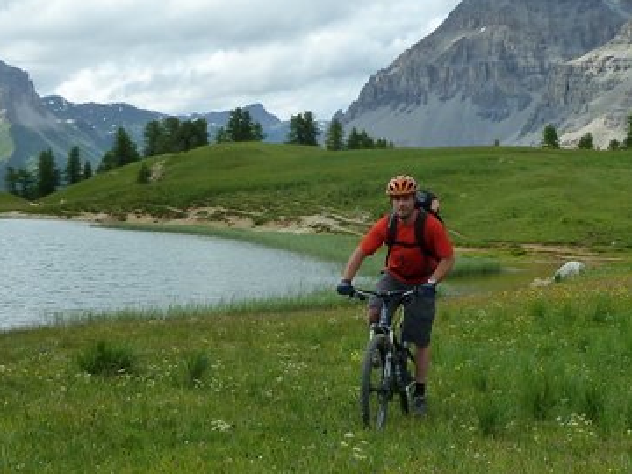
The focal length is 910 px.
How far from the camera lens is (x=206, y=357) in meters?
19.9

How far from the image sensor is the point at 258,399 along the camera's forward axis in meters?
16.2

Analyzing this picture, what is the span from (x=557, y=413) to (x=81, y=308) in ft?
91.1

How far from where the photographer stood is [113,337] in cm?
2627

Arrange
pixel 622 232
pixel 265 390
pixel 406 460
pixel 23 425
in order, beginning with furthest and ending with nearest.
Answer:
pixel 622 232 > pixel 265 390 > pixel 23 425 > pixel 406 460

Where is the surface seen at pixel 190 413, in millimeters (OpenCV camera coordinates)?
(-2009, 2830, 14993)

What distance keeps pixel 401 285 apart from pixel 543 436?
3.38 meters

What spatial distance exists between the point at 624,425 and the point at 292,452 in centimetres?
484

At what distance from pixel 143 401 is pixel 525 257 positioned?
4627 centimetres

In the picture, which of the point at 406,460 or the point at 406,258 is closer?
the point at 406,460

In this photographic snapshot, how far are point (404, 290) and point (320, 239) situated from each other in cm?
6313

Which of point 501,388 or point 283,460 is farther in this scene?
point 501,388

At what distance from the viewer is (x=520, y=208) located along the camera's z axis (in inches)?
3024

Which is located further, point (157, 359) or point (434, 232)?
point (157, 359)

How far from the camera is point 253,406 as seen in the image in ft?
50.8

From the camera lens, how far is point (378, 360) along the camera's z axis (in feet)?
47.8

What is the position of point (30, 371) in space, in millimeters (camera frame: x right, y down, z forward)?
(-6071, 2843, 19919)

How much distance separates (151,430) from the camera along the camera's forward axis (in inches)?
552

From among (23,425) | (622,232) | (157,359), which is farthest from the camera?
(622,232)

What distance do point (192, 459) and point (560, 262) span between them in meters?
47.0

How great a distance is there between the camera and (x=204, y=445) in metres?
13.0

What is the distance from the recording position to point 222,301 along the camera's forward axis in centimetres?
4010

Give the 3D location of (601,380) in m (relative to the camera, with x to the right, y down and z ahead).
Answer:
(5.01, 2.50, 15.96)
